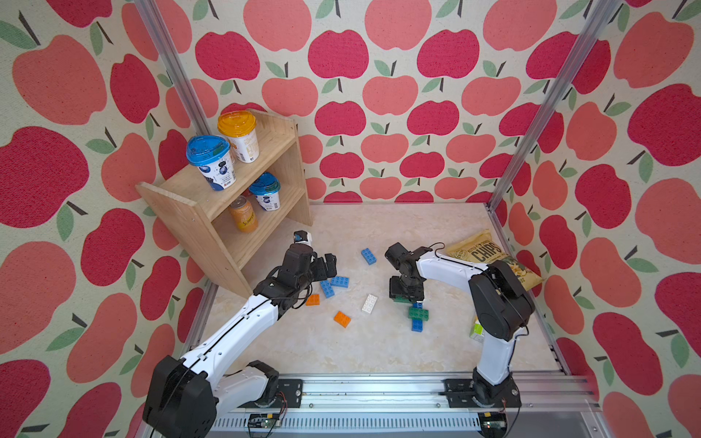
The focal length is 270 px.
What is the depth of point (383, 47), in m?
0.81
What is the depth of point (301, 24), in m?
0.76
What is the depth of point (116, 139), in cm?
61.6
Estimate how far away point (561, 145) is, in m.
0.87
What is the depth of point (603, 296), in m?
0.71
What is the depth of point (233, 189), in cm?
67.3
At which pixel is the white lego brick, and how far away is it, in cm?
(368, 306), 90.4 cm
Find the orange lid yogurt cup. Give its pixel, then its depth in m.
(238, 125), 0.663 m
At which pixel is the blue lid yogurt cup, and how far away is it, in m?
(214, 159), 0.597 m
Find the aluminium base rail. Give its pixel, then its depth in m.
(405, 403), 0.743 m
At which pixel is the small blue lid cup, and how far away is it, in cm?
(265, 188), 84.9 cm
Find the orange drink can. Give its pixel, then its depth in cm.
(244, 215), 79.9 cm
